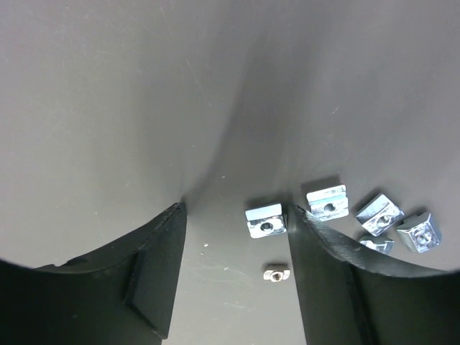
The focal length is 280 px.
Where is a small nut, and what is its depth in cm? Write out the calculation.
Location: (419, 231)
Endpoints: (411, 216), (428, 249)
Size in pixels = √((428 - 411)² + (249 - 216)²) = 37 px
Actual size ≈ 2.1 cm
Distance from the camera = focal length · actual size / size in pixels = 280 · 2.1 / 37 = 15.9 cm
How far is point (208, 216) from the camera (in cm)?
15.3
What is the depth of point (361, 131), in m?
0.13
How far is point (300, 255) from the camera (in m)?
0.12
